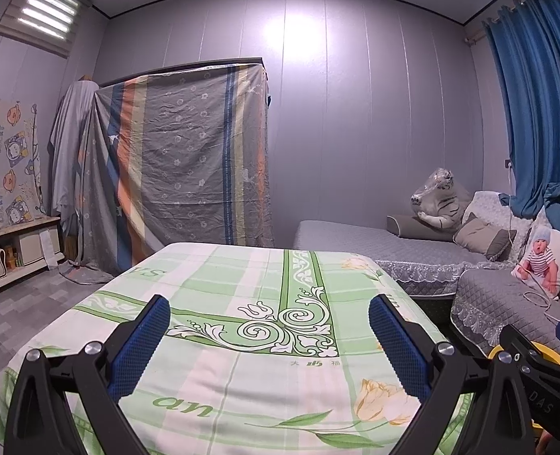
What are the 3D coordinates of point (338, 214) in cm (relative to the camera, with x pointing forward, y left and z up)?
(208.9, -50.5, 10.8)

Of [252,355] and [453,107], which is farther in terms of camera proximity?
[453,107]

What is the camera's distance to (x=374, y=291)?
52.6 centimetres

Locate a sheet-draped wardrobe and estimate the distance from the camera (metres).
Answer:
[186,158], 1.532 metres

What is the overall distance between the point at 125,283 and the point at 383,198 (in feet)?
6.705

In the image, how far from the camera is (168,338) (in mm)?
326

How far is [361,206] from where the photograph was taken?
6.762ft

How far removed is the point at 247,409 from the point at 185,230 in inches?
60.22

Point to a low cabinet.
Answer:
[2, 258]

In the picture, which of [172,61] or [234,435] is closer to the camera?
[234,435]

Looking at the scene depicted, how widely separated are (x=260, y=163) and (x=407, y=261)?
1.076m

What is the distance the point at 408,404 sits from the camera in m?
0.207

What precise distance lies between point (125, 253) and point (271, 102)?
1.743 metres

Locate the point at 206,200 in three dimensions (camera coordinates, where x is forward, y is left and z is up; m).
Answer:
(1.574, 0.480, 0.176)

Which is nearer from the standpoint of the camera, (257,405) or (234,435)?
(234,435)

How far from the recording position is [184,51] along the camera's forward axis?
73.19 inches

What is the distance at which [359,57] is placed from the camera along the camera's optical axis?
1805 mm

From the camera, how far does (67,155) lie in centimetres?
158.4

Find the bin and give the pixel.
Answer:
(548, 352)

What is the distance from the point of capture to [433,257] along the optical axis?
1.264 metres
